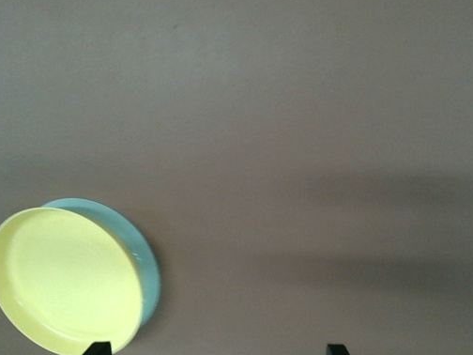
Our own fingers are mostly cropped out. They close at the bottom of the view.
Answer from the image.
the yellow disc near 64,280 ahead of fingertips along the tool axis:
244 mm.
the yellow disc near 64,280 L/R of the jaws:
Left.
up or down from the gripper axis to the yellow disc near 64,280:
Down.
